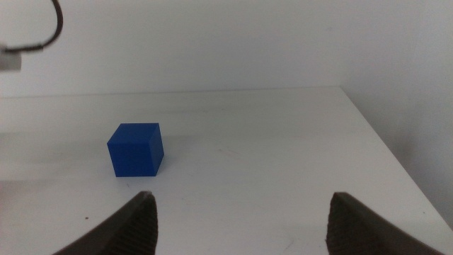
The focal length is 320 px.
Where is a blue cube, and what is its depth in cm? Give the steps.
Pixel: (136, 150)
Endpoints: (109, 150), (163, 149)
Apparent span = sqrt((163 - 109)^2 + (150 - 149)^2) = 54 px
Real span ≈ 7.0 cm
Depth = focal length * real span / apparent span = 320 * 7.0 / 54 = 41.5 cm
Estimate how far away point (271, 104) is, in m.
0.583
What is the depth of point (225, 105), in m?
0.584
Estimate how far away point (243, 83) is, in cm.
64.5
